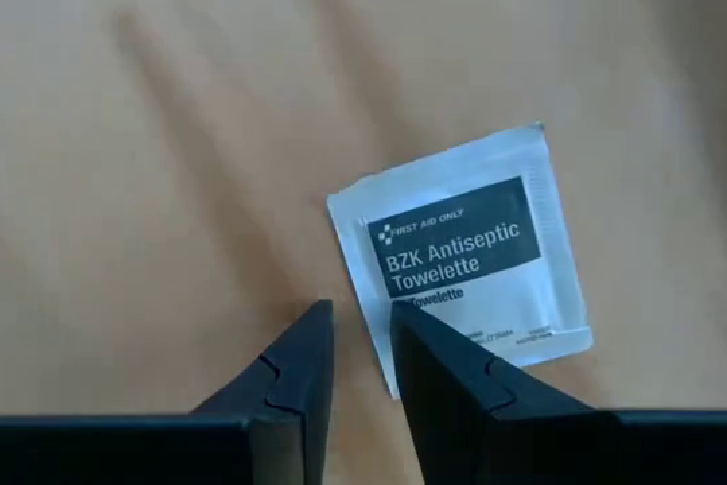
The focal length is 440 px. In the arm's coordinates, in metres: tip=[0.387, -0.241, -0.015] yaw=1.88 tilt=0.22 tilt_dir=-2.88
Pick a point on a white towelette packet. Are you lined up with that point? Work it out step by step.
White towelette packet: pixel (459, 249)
Where the gripper would land: (368, 318)
Gap right in the picture: about 0.018 m
Gap up in the picture: about 0.020 m
Picture right, in the arm's axes = (cos(yaw), sin(yaw)) = (cos(1.88), sin(1.88)) = (-0.304, 0.953)
Picture up, in the arm's axes = (-sin(yaw), cos(yaw)) = (-0.953, -0.304)
Move = gap right * picture right + gap up * picture up = 0.018 * (-0.304, 0.953) + 0.020 * (-0.953, -0.304) = (-0.025, 0.011) m
Goal = tip + move = (0.387, -0.241) + (-0.025, 0.011) = (0.362, -0.230) m
Distance to move = sqrt((-0.025)^2 + 0.011^2) = 0.027 m
Lined up (within 0.02 m)? 0.027 >= 0.02, so no
